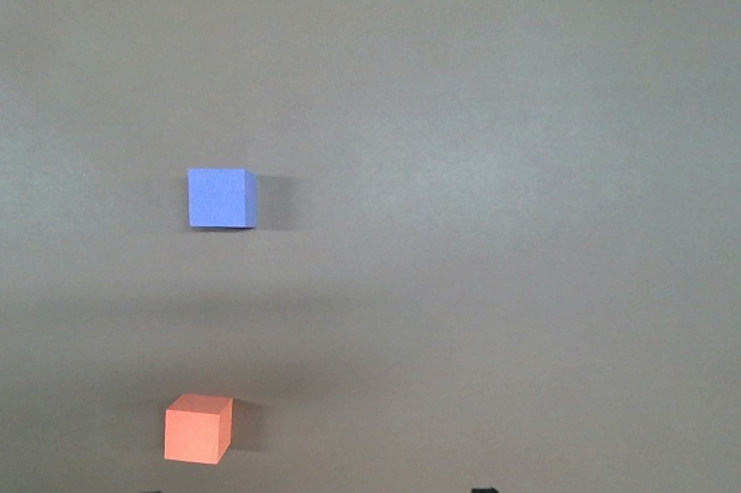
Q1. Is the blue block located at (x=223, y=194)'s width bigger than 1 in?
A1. Yes

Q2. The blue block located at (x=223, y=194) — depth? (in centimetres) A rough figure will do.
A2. 54 cm

